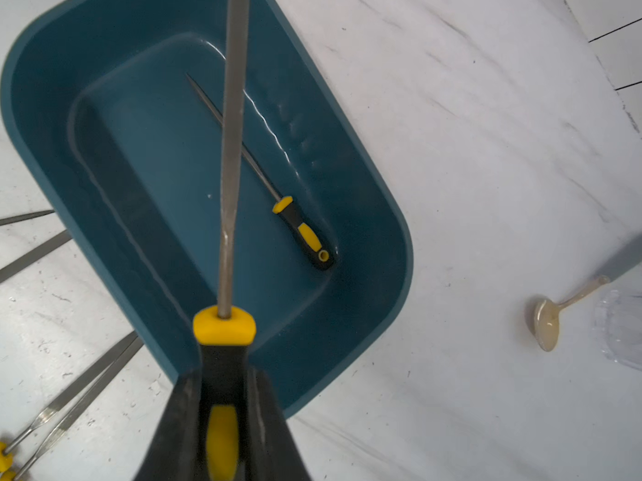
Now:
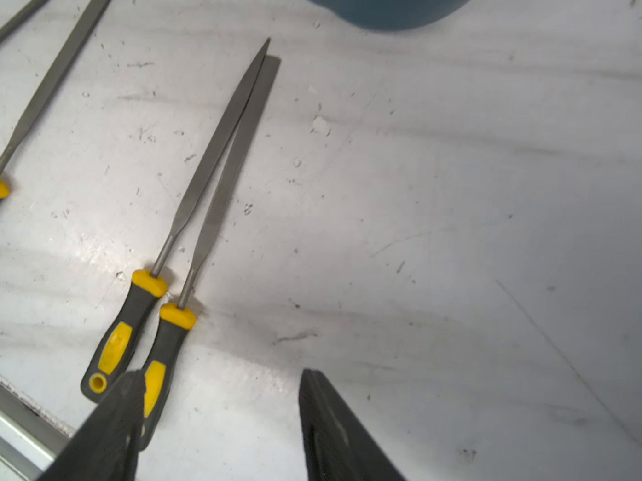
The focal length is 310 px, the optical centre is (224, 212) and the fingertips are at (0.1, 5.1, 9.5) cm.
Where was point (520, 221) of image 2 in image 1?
out of view
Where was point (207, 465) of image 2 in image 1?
out of view
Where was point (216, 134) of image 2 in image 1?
[92, 366]
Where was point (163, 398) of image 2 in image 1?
out of view
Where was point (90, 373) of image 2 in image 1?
out of view
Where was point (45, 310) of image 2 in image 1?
out of view
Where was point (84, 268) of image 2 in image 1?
out of view
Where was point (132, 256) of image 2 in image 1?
out of view
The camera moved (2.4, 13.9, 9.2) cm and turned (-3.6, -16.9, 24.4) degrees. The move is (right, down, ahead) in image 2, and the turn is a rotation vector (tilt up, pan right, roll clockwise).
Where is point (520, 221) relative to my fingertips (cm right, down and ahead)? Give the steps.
Same point in image 1: out of view, so can't triangulate
Depth ≈ 13.0 cm
Right of the camera = (x − centre x) × depth / focal length = (520 − 224) × 13.0 / 310 = 12.4 cm
Down from the camera = (y − centre y) × depth / focal length = (221 − 212) × 13.0 / 310 = 0.4 cm
Offset = (right, down, depth) − fingertips = (12.4, 0.4, 13.0) − (0.1, 5.1, 9.5) = (12.3, -4.7, 3.5) cm
Between the fingers? no
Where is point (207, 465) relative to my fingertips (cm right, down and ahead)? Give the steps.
Same point in image 1: out of view, so can't triangulate
Depth ≈ 14.7 cm
Right of the camera ≈ -0.8 cm
Down from the camera ≈ 11.2 cm
Offset = (right, down, depth) − fingertips = (-0.8, 11.2, 14.7) − (0.1, 5.1, 9.5) = (-0.9, 6.1, 5.2) cm
Between the fingers? no
